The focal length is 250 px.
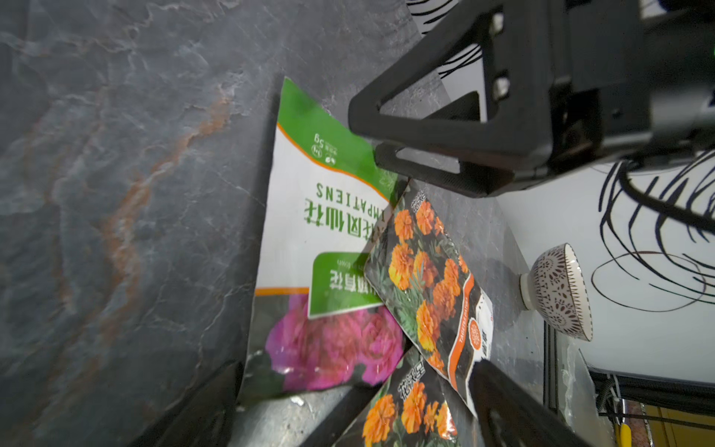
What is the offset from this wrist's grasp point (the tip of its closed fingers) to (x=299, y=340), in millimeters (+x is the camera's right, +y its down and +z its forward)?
(-25, -3, 16)

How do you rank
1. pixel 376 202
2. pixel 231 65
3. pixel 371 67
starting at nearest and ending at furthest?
pixel 231 65, pixel 376 202, pixel 371 67

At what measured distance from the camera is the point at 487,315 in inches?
9.73

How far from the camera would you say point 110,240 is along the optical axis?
82 mm

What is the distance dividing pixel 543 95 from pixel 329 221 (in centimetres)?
10.0

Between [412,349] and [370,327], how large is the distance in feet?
0.140

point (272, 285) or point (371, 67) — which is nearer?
point (272, 285)

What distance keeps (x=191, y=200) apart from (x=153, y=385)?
0.202 ft

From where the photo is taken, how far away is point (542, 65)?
3.17 inches

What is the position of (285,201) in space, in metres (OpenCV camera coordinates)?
(-0.034, -0.011, 0.123)

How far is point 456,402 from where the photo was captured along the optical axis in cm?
19.2

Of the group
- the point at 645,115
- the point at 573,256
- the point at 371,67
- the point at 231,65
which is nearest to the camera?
the point at 645,115

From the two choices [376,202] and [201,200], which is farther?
[376,202]

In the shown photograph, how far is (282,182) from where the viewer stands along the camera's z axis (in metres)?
0.125

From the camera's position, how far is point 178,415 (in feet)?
0.215

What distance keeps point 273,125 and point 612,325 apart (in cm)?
64.2

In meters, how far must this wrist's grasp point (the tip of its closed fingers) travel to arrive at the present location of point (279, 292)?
0.043

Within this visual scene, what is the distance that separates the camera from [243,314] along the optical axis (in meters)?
0.104

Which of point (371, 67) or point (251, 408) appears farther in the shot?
point (371, 67)

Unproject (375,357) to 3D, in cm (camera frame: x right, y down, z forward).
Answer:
(1.1, 6.8, 13.8)

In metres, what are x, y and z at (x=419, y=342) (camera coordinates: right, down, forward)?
(0.041, 0.070, 0.160)

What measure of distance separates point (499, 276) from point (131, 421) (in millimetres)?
338

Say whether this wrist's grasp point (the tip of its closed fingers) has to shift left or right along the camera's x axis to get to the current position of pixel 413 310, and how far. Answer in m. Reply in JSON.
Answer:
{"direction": "right", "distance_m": 0.039}

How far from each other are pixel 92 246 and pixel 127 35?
0.254ft

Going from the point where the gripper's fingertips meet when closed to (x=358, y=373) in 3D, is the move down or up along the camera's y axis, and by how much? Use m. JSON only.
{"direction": "down", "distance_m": 0.021}

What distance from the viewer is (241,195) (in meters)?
0.114

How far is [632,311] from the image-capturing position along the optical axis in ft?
1.379
